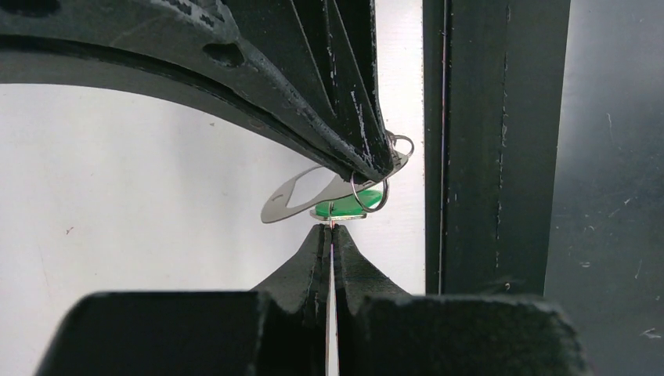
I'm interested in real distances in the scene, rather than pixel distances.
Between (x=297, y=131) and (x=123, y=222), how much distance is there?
14.43 inches

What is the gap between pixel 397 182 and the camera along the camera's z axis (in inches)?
15.31

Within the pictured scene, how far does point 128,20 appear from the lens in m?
0.062

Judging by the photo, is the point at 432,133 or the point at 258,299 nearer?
the point at 258,299

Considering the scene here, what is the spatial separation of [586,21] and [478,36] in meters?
0.122

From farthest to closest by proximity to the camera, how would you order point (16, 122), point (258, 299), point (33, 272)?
point (33, 272) → point (16, 122) → point (258, 299)

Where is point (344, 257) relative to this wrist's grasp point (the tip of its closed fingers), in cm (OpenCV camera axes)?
(0.4, 0.2, -4.4)

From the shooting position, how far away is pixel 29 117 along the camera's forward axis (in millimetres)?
360

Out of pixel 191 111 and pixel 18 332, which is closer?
pixel 191 111

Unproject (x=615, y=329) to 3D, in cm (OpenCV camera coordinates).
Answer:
(36.4, 18.1, 43.8)

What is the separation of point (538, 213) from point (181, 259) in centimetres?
42.6

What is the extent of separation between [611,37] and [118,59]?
0.482m

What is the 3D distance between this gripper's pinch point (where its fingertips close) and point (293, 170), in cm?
24.1

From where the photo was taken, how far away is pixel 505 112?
1.248 ft

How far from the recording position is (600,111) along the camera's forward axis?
0.386 m

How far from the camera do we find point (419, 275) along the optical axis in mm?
412

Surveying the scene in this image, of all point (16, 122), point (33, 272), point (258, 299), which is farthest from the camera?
point (33, 272)

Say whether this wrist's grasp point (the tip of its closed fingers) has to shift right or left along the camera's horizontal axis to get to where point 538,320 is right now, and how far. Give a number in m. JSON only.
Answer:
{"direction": "right", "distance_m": 0.021}

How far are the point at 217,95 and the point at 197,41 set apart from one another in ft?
0.067

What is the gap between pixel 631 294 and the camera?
16.92 inches

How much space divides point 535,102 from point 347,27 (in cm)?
34.6

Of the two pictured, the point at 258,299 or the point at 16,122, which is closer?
the point at 258,299

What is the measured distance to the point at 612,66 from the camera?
1.237 feet

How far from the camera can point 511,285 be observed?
41.8cm

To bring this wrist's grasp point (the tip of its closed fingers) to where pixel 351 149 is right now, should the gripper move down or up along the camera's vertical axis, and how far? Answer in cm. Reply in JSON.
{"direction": "up", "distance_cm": 3.3}

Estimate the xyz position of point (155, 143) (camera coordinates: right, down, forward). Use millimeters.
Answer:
(-199, -52, 370)

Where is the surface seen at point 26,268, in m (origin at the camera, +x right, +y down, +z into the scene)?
(-0.361, 0.090, 0.391)
